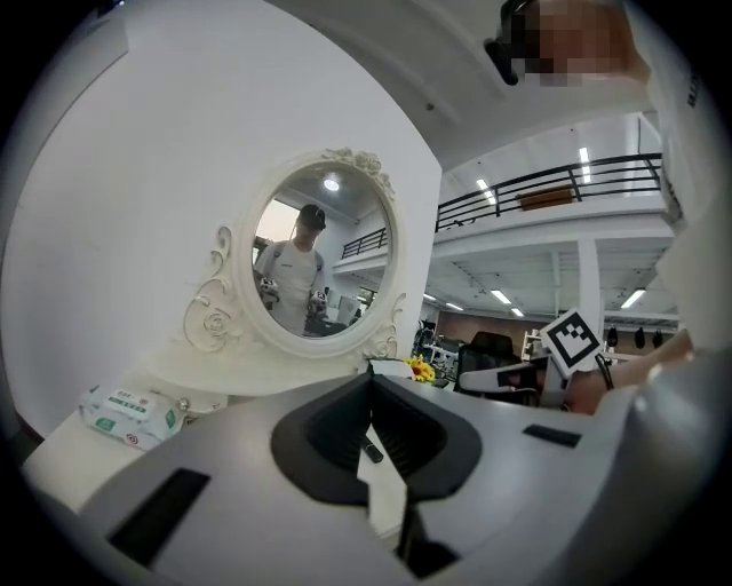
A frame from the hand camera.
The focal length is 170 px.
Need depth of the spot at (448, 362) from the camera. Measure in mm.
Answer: 4842 millimetres, roughly.
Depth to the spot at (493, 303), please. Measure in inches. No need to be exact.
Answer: Estimated at 179 inches.
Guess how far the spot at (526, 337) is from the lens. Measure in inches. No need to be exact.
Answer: Roughly 167 inches.
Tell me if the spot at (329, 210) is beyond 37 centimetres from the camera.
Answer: yes
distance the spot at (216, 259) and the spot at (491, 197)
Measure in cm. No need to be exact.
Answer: ~365 centimetres
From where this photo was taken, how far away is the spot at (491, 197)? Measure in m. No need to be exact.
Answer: I'd estimate 2.44 metres.
